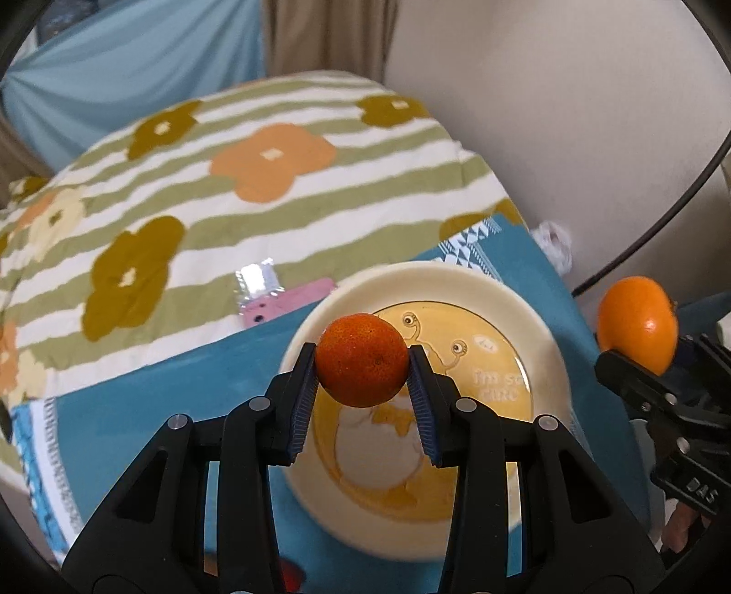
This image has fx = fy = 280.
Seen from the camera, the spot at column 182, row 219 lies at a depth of 45.8 cm.
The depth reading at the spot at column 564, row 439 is 5.2 cm.
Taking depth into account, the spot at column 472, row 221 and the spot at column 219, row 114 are 74.9 cm apart.
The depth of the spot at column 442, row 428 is 6.7 cm.
